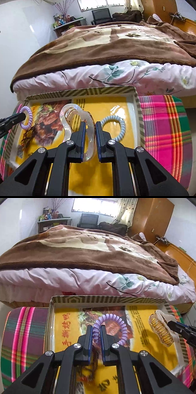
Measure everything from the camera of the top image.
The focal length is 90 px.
[request] Roughly how far is the spot at [87, 25] from the bed seen at [120, 72] in the actual scene in cm? A rough figure will do. Answer in JSON.
[reply] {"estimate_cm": 222}
[request] depth from camera for the bed seen at [120, 72]
(in cm) A rough figure will do. Answer in JSON.
[reply] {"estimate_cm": 36}
[request] Any idea how far the spot at [160, 133] is from the bright plaid cloth seen at [165, 128] in cm? A rough figure will do. Answer in JSON.
[reply] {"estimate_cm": 2}
[request] Estimate how far from the lens the bright plaid cloth seen at [165, 128] is. (in cm) A rough figure will do. Answer in JSON.
[reply] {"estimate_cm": 14}
[request] distance the spot at [59, 132] and the spot at [100, 100]
(in cm) A rough figure will do. Answer in JSON.
[reply] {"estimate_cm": 12}
[request] Along the viewing direction, how far away is the spot at [59, 132] in cm? A rough figure will do. Answer in JSON.
[reply] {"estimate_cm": 18}
[request] What's the extra depth of the spot at [87, 25] beyond the spot at [78, 76] in cm? A rough figure will do. Answer in JSON.
[reply] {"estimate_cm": 137}
[request] Give me the range from the camera to the spot at [17, 114]. (in cm) A rough figure will do. Answer in JSON.
[reply] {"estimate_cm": 14}
